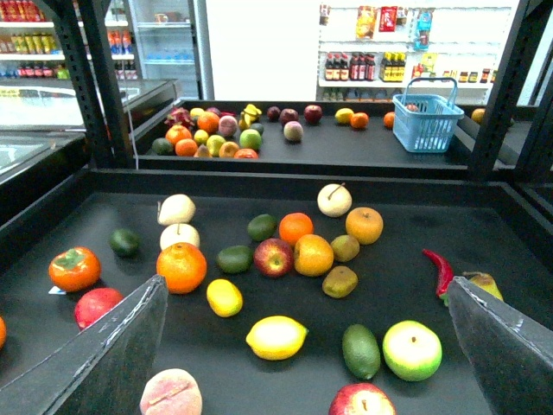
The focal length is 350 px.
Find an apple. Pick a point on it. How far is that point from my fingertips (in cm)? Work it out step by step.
Where the fingertips would meet: pixel (303, 289), depth: about 10.0 cm
Apple: pixel (273, 257), depth: about 70.2 cm
Ahead = object depth - fingertip depth = 70.2 - 10.0 = 60.2 cm
Right of the fingertips: about -1.5 cm
Down from the fingertips: about 7.0 cm
Straight-line distance = sqrt(ahead^2 + right^2 + down^2) = sqrt(60.2^2 + (-1.5)^2 + 7.0^2) = 60.6 cm
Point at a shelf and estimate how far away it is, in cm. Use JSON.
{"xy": [518, 258], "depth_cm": 78.8}
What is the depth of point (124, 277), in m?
0.72
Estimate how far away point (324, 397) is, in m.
0.50
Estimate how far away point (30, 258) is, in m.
0.78
